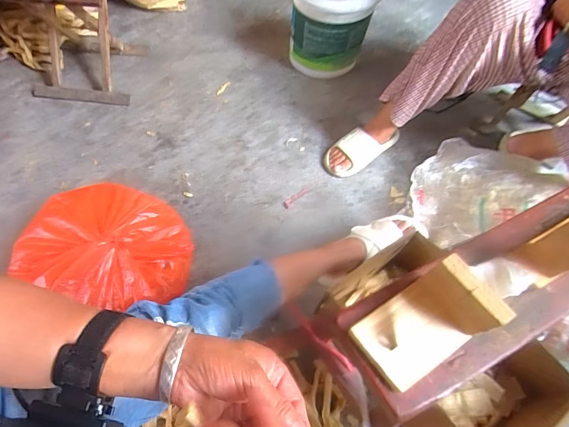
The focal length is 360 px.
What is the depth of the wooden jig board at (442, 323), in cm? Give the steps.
Edges: (373, 366), (483, 284)
True span ≈ 13.3 cm
Apparent span = sqrt((483 - 373)^2 + (366 - 284)^2) = 137 px
Depth = focal length * true span / apparent span = 360 * 13.3 / 137 = 34.9 cm
